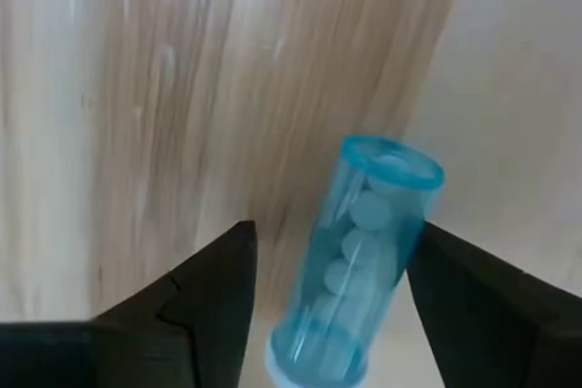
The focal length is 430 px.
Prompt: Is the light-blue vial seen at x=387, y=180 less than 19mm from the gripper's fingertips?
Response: No

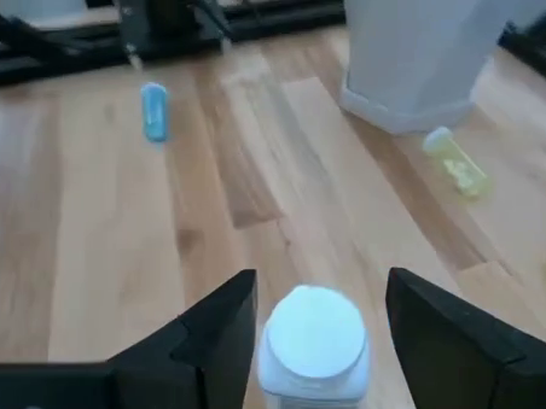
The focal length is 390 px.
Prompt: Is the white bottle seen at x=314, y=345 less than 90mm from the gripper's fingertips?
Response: Yes

